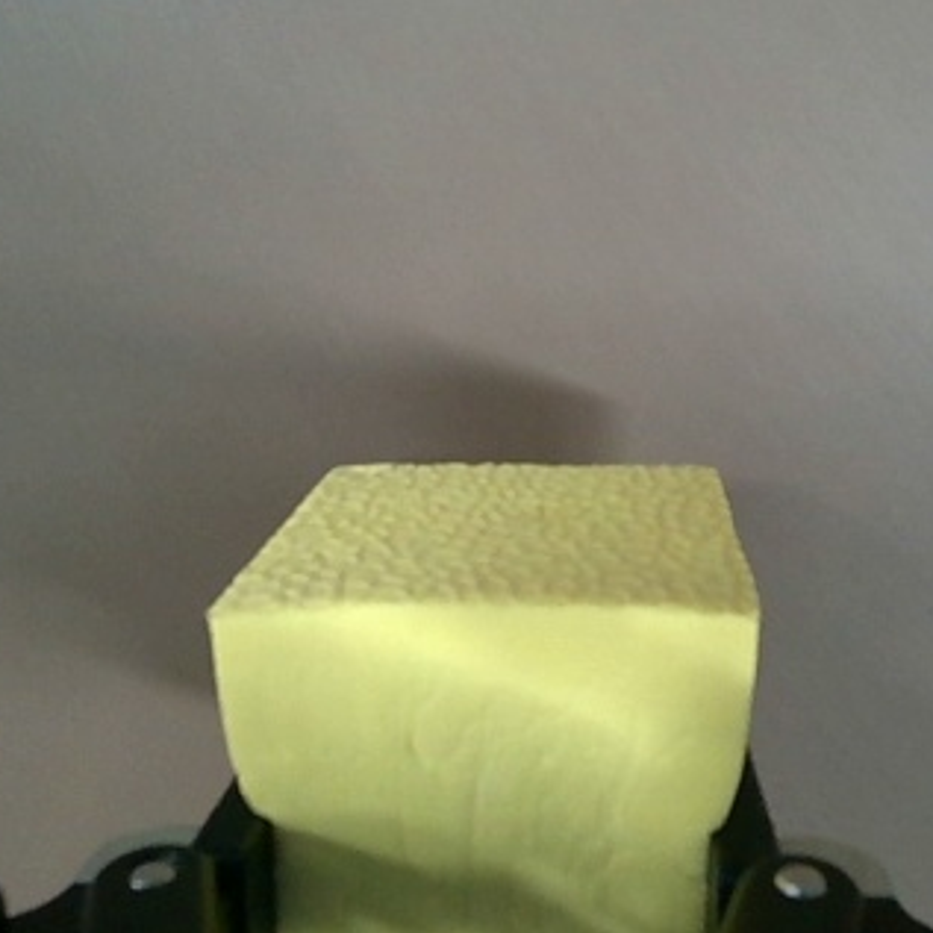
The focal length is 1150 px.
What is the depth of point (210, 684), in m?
0.21
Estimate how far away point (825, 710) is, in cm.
22.0
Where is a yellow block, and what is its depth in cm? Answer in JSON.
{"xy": [487, 666], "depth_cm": 12.3}
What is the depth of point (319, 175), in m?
0.20
